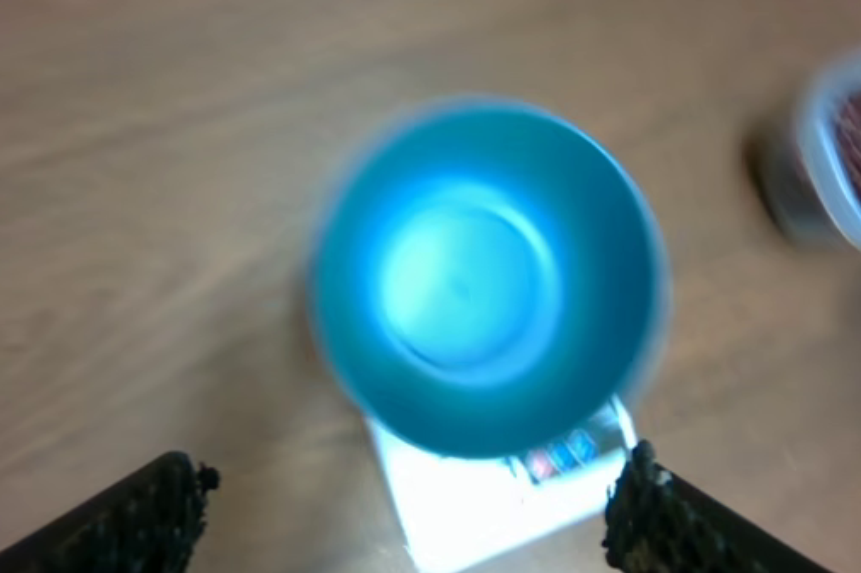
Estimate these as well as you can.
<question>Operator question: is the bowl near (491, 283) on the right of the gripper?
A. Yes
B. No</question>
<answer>A</answer>
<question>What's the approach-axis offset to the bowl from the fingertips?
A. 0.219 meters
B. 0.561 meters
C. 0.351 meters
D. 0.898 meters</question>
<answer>A</answer>
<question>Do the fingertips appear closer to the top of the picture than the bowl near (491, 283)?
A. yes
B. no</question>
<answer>B</answer>
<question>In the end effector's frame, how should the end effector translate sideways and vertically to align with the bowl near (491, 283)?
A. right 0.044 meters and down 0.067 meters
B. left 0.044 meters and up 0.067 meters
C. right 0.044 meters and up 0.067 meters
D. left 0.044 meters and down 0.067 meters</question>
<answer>A</answer>
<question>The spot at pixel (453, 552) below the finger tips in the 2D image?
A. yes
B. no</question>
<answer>A</answer>
